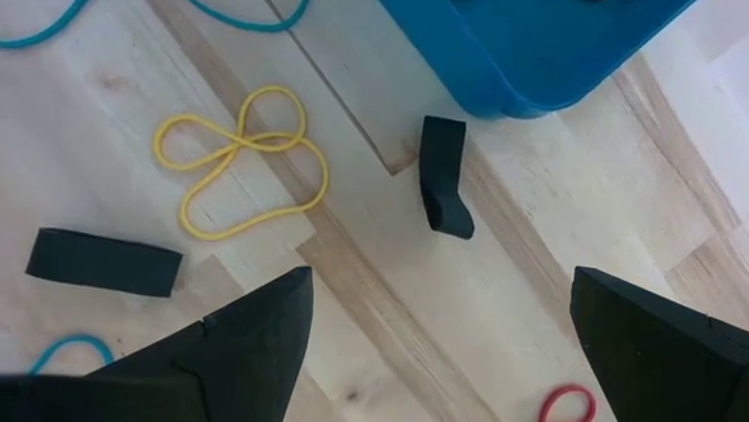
Q1. Hit the curved stretch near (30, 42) sideways toward the farthest side edge of the frame. Which way is that, left or right?
A1. Right

Q2. Want the curved stretch closer to the image centre? Push it from which side, left or right?
A2. Left

Q3. To slide the black strip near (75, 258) to the nearest side edge of the photo, which way should it move, right or left?
A3. Left

